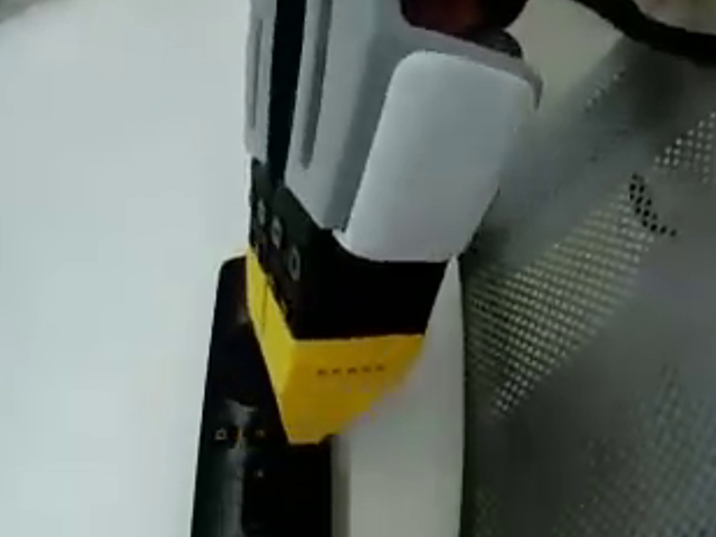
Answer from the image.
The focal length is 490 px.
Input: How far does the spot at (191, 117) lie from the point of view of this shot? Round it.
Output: The camera depth at the spot at (191, 117) is 25 cm.
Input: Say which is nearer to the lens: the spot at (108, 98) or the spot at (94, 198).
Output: The nearer to the camera, of the spot at (108, 98) and the spot at (94, 198), is the spot at (94, 198).
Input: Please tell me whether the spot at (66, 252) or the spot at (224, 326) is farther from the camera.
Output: Between the spot at (224, 326) and the spot at (66, 252), the one that lies farther from the camera is the spot at (66, 252).
